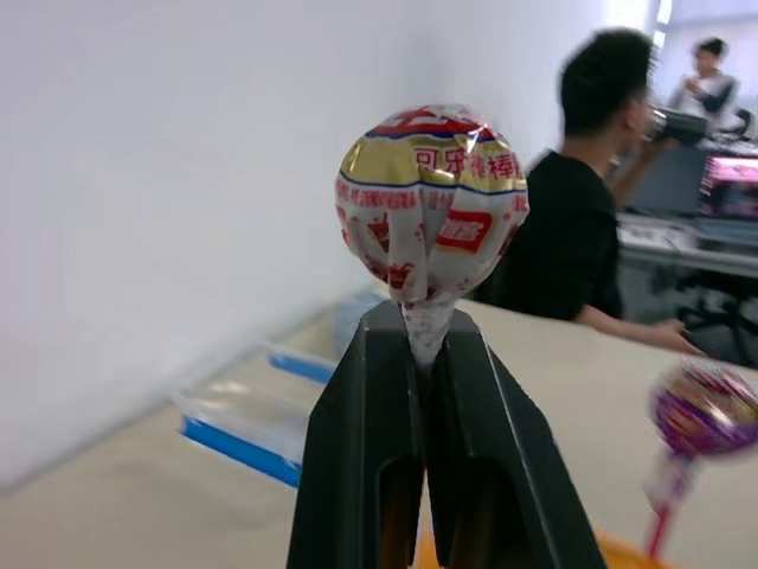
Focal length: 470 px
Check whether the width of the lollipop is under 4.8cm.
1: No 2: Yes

2

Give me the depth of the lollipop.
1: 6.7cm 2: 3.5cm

1

